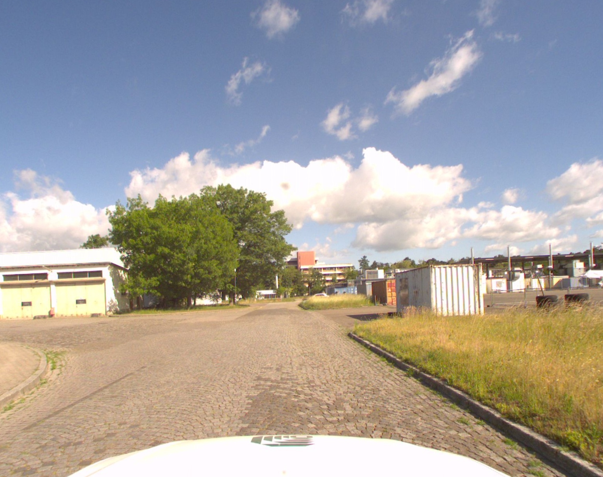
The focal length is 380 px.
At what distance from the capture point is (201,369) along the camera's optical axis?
7.60 meters

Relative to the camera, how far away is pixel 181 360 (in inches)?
359

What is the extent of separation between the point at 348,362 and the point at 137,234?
115 feet

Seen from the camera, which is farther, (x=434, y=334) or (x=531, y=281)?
(x=531, y=281)

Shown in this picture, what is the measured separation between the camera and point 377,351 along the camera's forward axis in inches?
390

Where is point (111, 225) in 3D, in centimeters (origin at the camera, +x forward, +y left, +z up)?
(4083, 2099, 141)

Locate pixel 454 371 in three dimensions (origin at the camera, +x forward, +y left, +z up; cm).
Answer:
(618, -251, -216)

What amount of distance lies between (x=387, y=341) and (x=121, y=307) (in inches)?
1526

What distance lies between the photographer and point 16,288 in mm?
38306

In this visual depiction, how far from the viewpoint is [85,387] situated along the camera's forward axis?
21.4 feet

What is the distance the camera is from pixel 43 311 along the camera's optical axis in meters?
38.1

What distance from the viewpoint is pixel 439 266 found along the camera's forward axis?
18.2 meters

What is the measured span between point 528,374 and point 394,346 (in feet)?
14.4

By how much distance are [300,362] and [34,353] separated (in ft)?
28.9

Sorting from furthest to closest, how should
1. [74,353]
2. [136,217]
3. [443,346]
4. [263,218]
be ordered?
[263,218] > [136,217] > [74,353] > [443,346]

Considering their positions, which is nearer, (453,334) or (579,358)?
(579,358)

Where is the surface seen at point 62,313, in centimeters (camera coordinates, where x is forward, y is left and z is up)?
(3817, 2571, -783)

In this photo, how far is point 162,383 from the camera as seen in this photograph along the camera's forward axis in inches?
258

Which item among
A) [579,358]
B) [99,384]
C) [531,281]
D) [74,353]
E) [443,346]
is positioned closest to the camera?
[579,358]

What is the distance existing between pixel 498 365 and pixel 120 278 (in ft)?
141

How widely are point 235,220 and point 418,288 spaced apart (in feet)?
123

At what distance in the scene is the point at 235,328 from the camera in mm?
18050
